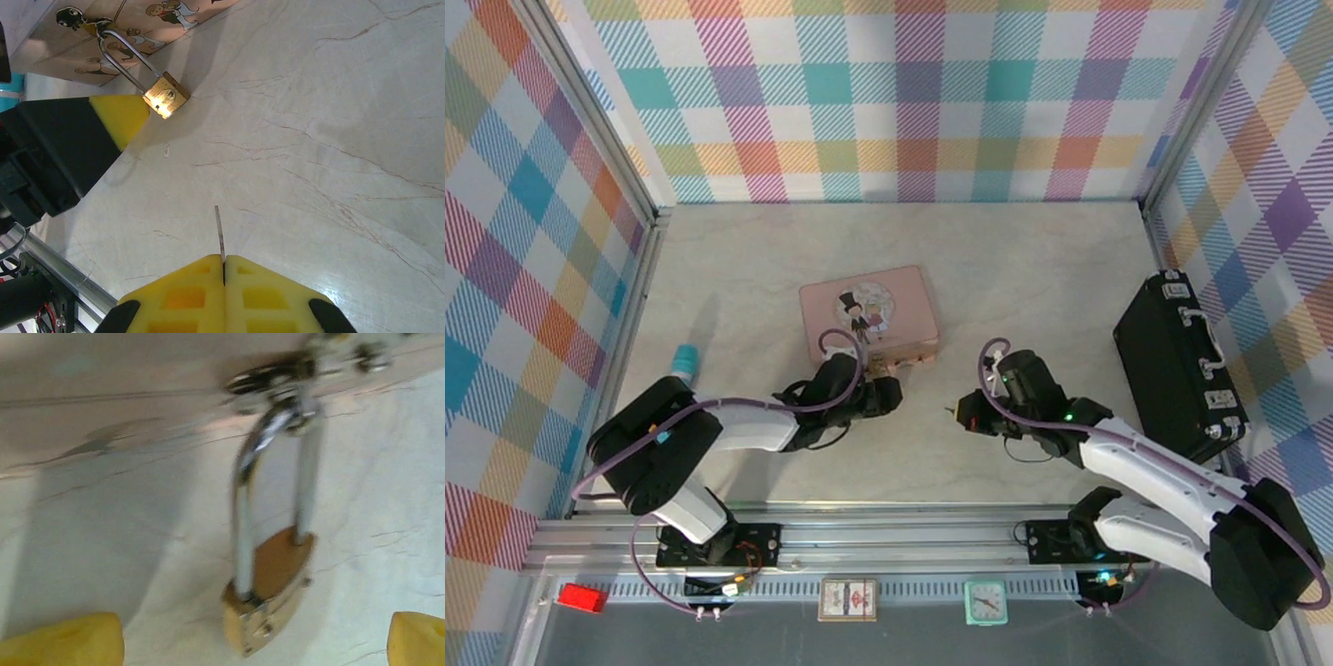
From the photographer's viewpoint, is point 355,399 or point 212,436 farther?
point 355,399

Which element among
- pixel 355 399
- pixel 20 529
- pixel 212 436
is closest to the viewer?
pixel 20 529

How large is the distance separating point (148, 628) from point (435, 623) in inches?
2.64

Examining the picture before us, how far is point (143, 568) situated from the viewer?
0.106 m

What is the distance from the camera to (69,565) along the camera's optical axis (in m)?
0.098

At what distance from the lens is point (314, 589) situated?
13.3cm

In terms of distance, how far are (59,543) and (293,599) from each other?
60 mm

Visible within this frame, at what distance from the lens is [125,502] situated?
0.106 m

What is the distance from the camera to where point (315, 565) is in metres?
0.134

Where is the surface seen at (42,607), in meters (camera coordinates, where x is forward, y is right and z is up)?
(0.094, -0.040, -0.024)

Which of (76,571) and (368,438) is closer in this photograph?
(76,571)

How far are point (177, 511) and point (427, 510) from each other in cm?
11.6

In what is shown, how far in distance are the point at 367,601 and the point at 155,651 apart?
8.0 cm

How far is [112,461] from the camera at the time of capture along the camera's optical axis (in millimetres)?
106

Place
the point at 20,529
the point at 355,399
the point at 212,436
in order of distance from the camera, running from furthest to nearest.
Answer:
the point at 355,399 → the point at 212,436 → the point at 20,529

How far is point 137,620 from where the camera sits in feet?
0.340

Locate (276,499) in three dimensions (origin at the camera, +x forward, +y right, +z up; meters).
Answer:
(0.130, 0.018, 0.000)

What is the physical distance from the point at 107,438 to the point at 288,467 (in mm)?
67

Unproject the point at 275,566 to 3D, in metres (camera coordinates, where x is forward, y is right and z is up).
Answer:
(0.100, 0.013, -0.017)

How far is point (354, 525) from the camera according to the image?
0.145m

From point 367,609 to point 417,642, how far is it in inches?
2.87

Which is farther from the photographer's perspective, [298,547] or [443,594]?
[443,594]

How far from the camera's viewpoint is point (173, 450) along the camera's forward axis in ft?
0.375
